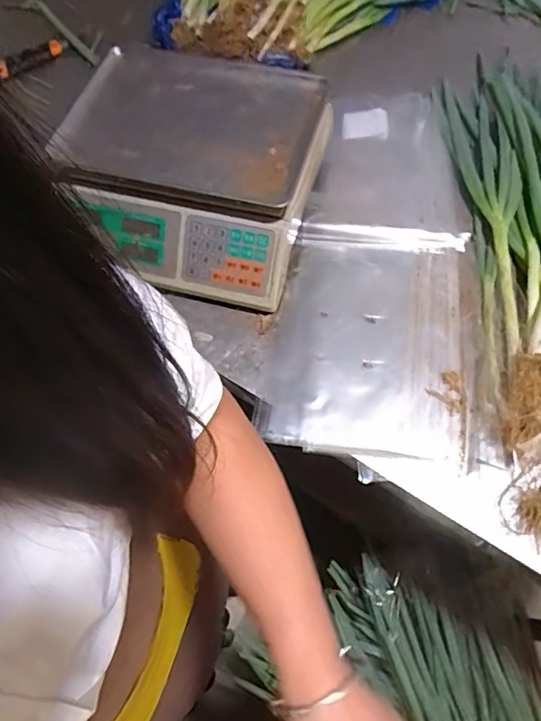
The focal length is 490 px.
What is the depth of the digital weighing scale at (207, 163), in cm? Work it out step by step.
Opposite edges: (52, 136), (308, 196)
Real size ≈ 36.4 cm
Apparent size = sqrt((308 - 52)^2 + (196 - 136)^2) = 263 px
Depth = focal length * real size / apparent size = 490 * 36.4 / 263 = 67.8 cm
